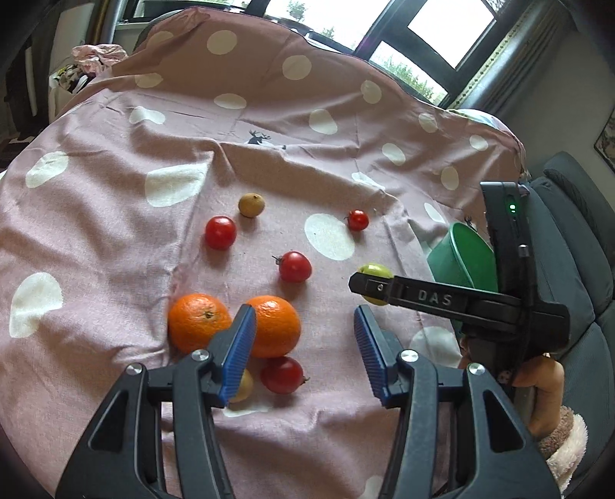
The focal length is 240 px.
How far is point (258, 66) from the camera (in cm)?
39.6
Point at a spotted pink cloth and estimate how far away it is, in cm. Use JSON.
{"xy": [107, 203], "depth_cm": 16.0}
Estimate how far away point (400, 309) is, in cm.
24.4
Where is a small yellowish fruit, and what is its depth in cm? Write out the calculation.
Location: (250, 205)
Edges: (247, 217), (255, 193)
Apparent span = sqrt((255 - 247)^2 + (217 - 193)^2) = 25 px
Actual span: about 2.5 cm
Distance = focal length * actual span / apparent span = 240 * 2.5 / 25 = 24.0 cm
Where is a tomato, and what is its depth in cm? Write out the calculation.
Location: (221, 231)
Edges: (220, 216), (220, 250)
Apparent span = 250 - 216 = 34 px
Actual span: about 2.9 cm
Distance = focal length * actual span / apparent span = 240 * 2.9 / 34 = 20.5 cm
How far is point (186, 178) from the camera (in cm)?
19.4
